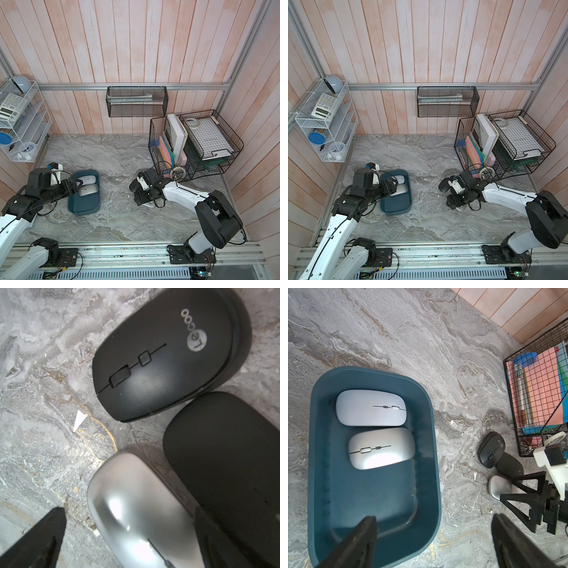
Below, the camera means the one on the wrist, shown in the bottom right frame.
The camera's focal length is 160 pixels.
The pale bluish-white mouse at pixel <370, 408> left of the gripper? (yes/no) Yes.
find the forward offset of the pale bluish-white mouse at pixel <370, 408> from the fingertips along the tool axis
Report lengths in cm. 17.9 centimetres.
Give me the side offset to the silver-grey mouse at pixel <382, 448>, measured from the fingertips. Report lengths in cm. Left 8.4 centimetres.
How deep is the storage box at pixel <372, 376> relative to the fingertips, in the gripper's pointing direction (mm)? 183 millimetres.
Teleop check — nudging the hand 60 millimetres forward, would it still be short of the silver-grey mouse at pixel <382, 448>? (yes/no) Yes.
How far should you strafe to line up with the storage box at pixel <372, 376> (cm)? Left 9.3 centimetres.
